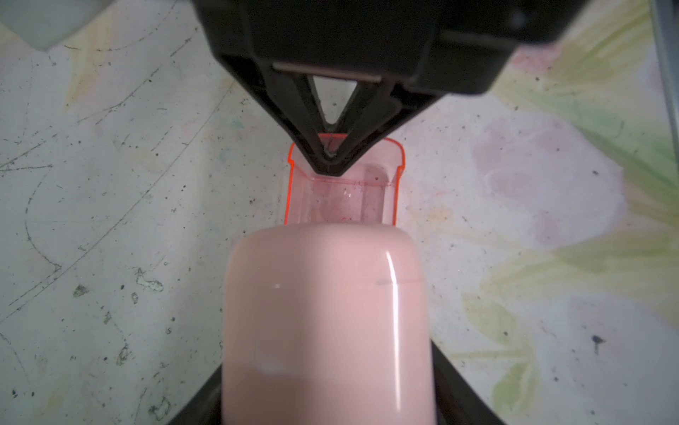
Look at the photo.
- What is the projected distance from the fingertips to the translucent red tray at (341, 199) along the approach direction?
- Looks like 6.6 centimetres.
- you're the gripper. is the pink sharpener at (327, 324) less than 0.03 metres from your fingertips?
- No
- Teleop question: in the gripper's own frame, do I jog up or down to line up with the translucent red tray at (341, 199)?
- Go up.
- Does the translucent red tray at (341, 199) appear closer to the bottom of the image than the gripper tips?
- No.
